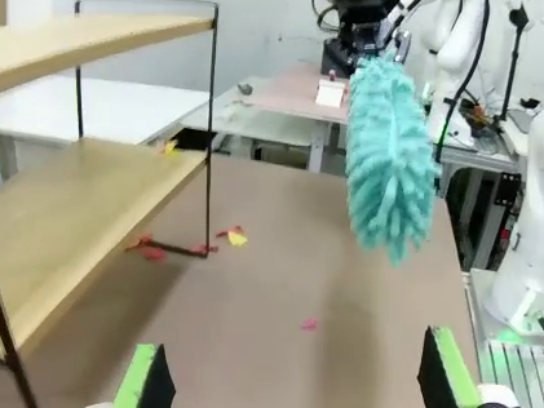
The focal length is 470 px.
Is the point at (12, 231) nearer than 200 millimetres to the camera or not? no
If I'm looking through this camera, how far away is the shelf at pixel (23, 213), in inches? The camera is separated from the shelf at pixel (23, 213) by 17.2 inches.
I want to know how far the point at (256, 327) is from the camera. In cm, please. The point at (256, 327) appears at a camera distance of 56.3 centimetres.
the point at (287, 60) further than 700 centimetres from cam no
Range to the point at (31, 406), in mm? The point at (31, 406) has a depth from the camera of 284 millimetres.
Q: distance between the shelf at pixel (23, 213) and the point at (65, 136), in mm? The direct distance between the shelf at pixel (23, 213) and the point at (65, 136) works out to 743 millimetres.
